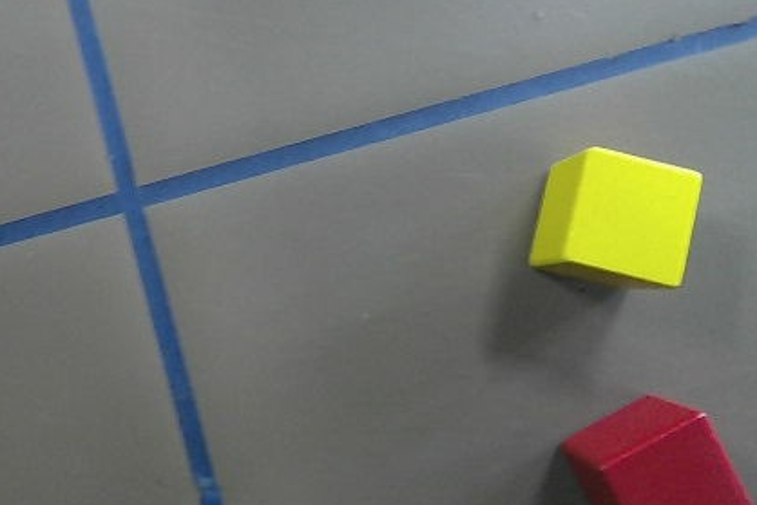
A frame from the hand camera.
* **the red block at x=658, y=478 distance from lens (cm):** 34
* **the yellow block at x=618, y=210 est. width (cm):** 6
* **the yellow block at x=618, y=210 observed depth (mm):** 342
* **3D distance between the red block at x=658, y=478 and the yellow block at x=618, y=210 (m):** 0.11
